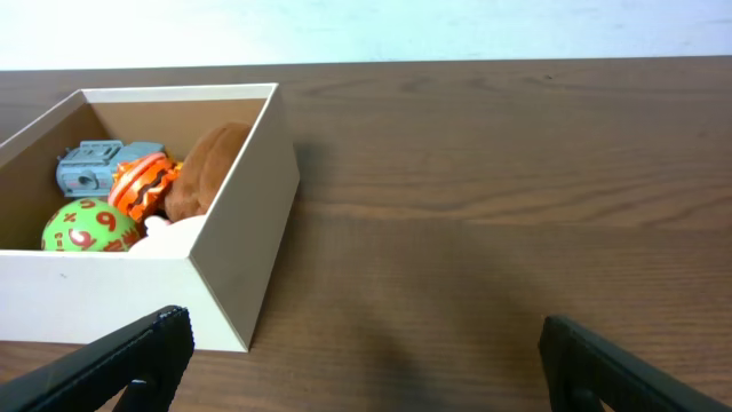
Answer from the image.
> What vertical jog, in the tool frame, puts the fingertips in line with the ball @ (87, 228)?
54 mm down.
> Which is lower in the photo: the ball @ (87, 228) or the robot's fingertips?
The robot's fingertips.
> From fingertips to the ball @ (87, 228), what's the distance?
261 mm.
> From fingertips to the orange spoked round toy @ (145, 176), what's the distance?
243 mm.
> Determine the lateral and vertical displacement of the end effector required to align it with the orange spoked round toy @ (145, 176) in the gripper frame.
160 mm to the left, then 23 mm down.
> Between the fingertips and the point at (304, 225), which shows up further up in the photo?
The point at (304, 225).
